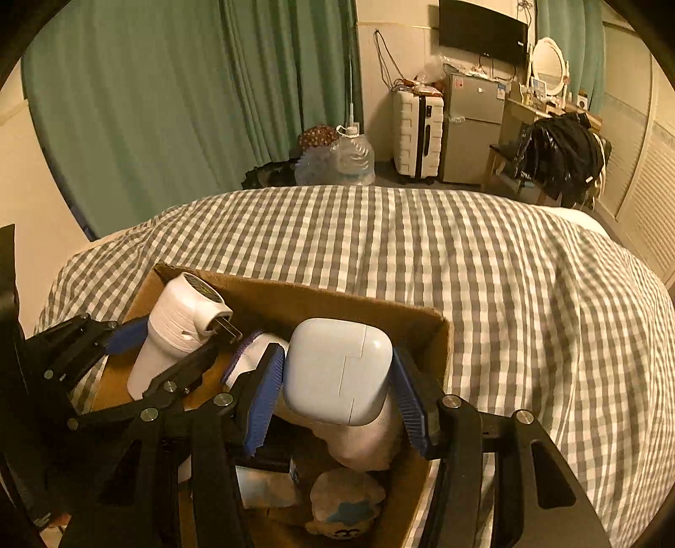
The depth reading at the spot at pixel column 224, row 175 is 147.9 cm.
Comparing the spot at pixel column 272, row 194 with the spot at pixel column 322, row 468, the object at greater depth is the spot at pixel column 272, row 194.
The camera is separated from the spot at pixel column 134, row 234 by 31.4 cm.
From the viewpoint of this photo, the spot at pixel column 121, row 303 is 24.3 cm away.
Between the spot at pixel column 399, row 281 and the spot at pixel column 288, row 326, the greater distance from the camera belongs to the spot at pixel column 399, row 281.
